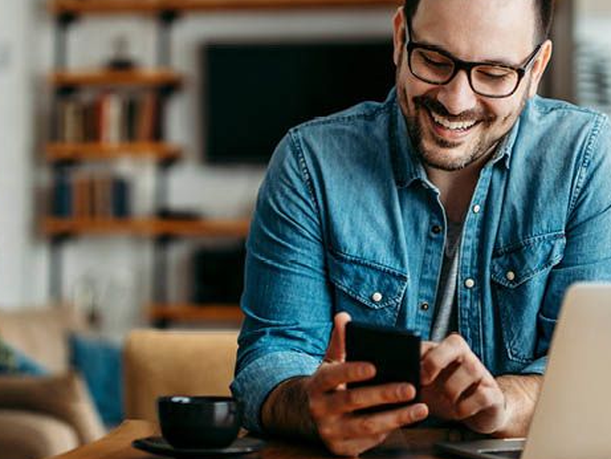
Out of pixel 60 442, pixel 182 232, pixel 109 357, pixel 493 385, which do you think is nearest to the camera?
pixel 493 385

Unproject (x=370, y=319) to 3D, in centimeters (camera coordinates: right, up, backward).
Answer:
(9, -12, -164)

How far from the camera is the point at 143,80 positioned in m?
6.16

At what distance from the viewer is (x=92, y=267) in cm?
646

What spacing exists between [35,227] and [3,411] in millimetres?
3076

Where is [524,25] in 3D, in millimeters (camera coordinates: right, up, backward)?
(282, 263, -1575)

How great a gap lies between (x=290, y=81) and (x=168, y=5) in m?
0.72

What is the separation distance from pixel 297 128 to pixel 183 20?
4.74 metres

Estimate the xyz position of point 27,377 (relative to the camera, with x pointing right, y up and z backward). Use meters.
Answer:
(-0.79, -0.42, -3.59)

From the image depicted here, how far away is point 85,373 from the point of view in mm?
4651

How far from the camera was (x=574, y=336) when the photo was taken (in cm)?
108

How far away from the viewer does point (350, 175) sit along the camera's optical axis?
167 centimetres

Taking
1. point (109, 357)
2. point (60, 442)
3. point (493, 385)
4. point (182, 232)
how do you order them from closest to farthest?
point (493, 385)
point (60, 442)
point (109, 357)
point (182, 232)

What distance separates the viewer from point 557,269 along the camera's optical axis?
1624 millimetres

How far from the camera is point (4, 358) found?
351cm

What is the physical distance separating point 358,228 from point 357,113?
0.21m

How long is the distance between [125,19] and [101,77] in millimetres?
400

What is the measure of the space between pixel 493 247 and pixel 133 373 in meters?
0.57

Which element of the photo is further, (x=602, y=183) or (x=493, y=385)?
(x=602, y=183)

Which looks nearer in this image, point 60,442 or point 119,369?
point 60,442

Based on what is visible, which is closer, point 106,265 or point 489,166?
point 489,166

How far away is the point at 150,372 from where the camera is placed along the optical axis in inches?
71.9

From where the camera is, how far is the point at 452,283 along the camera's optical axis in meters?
1.67
